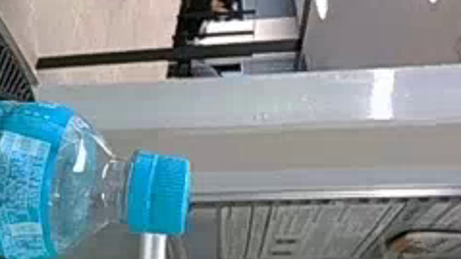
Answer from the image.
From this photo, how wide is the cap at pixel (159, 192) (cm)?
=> About 2.3 cm across.
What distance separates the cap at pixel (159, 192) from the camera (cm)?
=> Roughly 16.1 cm.
